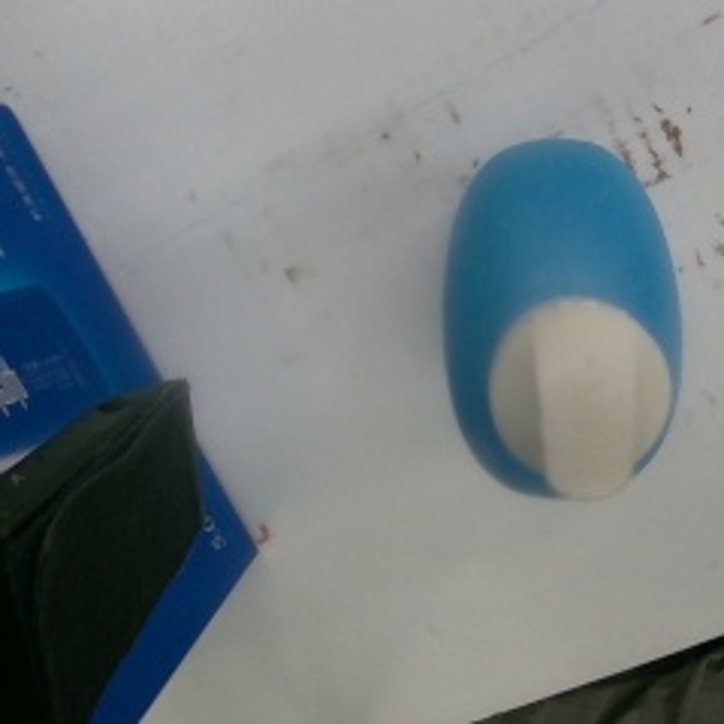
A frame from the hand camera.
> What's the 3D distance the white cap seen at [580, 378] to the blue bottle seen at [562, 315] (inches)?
0.5 in
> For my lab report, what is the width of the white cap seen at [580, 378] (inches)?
1.2 in
